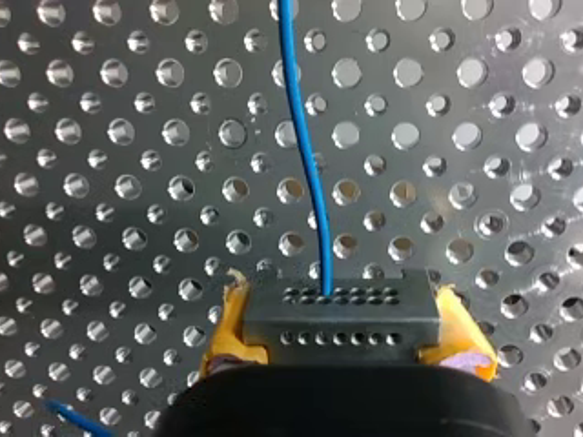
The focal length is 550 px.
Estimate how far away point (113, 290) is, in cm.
21.5
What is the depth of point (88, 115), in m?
0.195
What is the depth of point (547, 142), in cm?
17.9
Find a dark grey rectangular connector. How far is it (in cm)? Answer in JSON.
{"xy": [365, 325], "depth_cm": 12.1}
